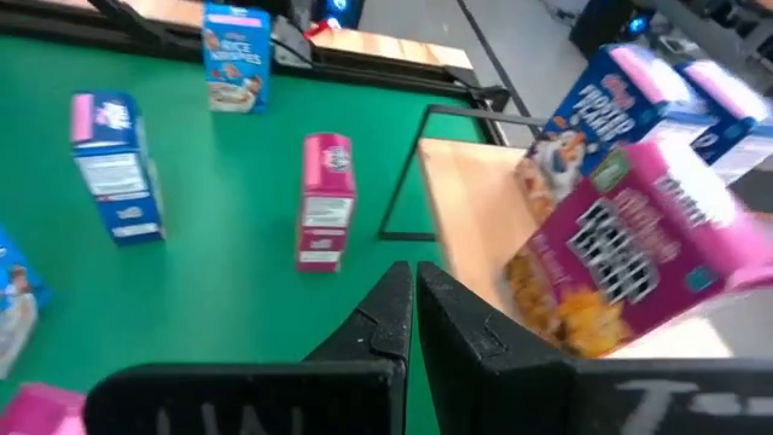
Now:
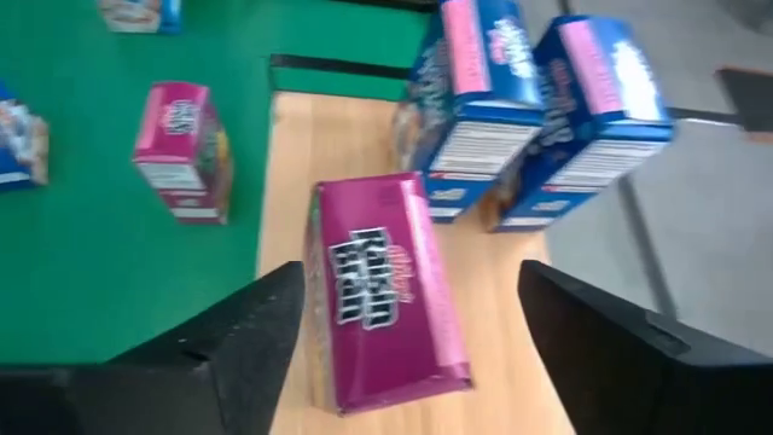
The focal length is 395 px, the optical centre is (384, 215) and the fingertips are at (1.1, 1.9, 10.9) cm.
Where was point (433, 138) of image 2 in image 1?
[620, 142]
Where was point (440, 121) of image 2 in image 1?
[623, 130]
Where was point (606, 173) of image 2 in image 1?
[740, 169]
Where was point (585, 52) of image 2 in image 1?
[710, 83]
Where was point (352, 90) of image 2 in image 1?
[476, 139]
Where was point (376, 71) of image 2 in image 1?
[501, 120]
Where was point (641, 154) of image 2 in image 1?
[770, 150]
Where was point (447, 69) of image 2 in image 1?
[633, 90]
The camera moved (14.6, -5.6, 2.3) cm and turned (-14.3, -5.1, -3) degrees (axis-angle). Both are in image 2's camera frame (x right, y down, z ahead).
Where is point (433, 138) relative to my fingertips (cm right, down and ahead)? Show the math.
In image 1: (620, 142)
Lens distortion: small
With the camera's turn undone = (620, 142) rotated by (14.3, 5.1, 3) degrees = (700, 40)
Shift in x = 700 − 433 = 267 px
Pixels from centre = 700 − 384 = 316 px
Depth = (focal length × move right − pixels from centre × move ahead) / shift = (395 × 14.6 − 316 × 2.3) / 267 = (5767 − 726.8) / 267 = 5040.2 / 267 = 18.9 cm
Right of the camera = (x − centre x) × depth / focal length = (433 − 384) × 18.9 / 395 = 2.3 cm
Down from the camera = (y − centre y) × depth / focal length = (138 − 215) × 18.9 / 395 = -3.7 cm
From the fingertips = (right, down, depth) − fingertips = (2.3, -3.7, 18.9) − (1.1, 1.9, 10.9) = (1.2, -5.6, 8.0) cm
Between the fingers? no
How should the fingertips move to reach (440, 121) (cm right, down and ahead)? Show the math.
In image 1: (623, 130)
Lens distortion: small
With the camera's turn undone = (623, 130) rotated by (14.3, 5.1, 3) degrees = (707, 25)
Shift in x = 707 − 440 = 267 px
Pixels from centre = 707 − 384 = 323 px
Depth = (focal length × move right − pixels from centre × move ahead) / shift = (395 × 14.6 − 323 × 2.3) / 267 = (5767 − 742.9) / 267 = 5024.1 / 267 = 18.8 cm
Right of the camera = (x − centre x) × depth / focal length = (440 − 384) × 18.8 / 395 = 2.7 cm
Down from the camera = (y − centre y) × depth / focal length = (121 − 215) × 18.8 / 395 = -4.5 cm
From the fingertips = (right, down, depth) − fingertips = (2.7, -4.5, 18.8) − (1.1, 1.9, 10.9) = (1.6, -6.4, 7.9) cm
Between the fingers? no
